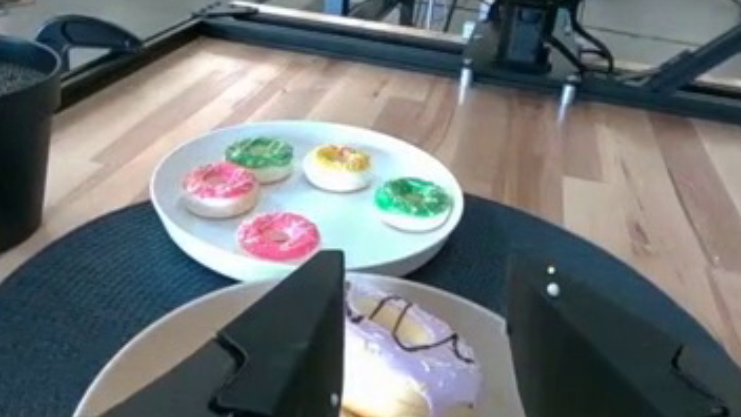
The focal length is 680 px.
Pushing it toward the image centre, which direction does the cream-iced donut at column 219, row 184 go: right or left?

right

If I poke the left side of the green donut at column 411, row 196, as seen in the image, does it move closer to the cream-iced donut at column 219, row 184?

no

